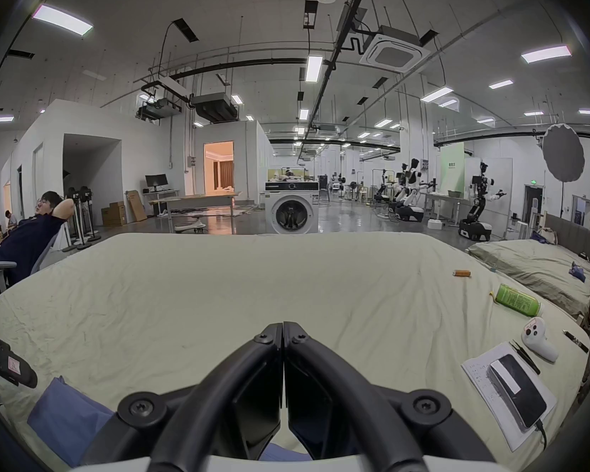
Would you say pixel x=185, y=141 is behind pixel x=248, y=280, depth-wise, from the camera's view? yes
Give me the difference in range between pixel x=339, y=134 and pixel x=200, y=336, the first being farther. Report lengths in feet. 23.8 ft
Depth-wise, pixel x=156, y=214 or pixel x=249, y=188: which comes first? pixel x=156, y=214
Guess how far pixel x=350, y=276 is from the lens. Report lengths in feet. 1.9 ft
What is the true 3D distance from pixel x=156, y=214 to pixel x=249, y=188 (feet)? 10.5 ft
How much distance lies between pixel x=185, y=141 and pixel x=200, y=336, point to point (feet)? 23.4 ft
